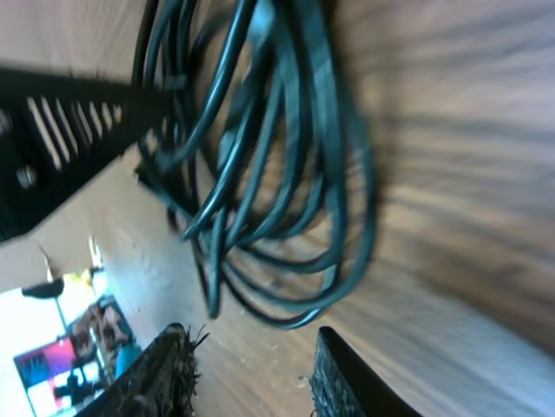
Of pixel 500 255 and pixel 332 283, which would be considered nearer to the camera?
pixel 500 255

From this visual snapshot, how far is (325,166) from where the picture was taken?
115 mm

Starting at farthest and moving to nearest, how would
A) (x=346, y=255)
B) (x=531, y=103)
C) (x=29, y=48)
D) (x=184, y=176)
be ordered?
(x=29, y=48) → (x=184, y=176) → (x=346, y=255) → (x=531, y=103)

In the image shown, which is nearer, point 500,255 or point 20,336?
point 500,255

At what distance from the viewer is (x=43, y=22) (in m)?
0.695

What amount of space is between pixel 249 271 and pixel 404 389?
0.093 metres

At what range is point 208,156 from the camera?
7.36 inches

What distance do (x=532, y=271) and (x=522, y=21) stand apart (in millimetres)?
48

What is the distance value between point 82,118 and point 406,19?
11.8cm

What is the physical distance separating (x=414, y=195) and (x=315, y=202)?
0.036m

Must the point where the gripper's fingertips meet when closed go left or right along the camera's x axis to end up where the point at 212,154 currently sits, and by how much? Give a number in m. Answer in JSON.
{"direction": "left", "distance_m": 0.027}

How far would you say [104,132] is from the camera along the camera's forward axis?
14.6cm

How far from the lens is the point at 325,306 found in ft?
0.465

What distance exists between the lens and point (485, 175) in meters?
0.081

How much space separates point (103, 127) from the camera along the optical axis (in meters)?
0.146

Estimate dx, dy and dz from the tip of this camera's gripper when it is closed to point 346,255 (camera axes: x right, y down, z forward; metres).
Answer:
(0.028, -0.019, 0.030)

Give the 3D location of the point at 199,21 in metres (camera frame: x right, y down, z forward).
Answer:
(-0.035, -0.085, 0.167)

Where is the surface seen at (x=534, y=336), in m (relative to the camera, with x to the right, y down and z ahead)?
(0.054, 0.027, 0.081)

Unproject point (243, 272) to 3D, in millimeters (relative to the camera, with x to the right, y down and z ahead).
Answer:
(-18, 34, 197)

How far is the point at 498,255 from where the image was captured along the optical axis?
83 mm

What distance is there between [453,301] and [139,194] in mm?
325

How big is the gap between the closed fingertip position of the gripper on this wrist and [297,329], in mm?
74

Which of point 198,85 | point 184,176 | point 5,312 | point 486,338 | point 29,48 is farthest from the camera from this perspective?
point 5,312

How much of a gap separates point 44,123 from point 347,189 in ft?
0.367

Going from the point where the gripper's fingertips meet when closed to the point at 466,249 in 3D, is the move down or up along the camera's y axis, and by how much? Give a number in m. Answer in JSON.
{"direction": "up", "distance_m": 0.025}

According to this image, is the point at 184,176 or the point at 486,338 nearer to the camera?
the point at 486,338

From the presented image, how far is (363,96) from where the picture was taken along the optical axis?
10.2cm
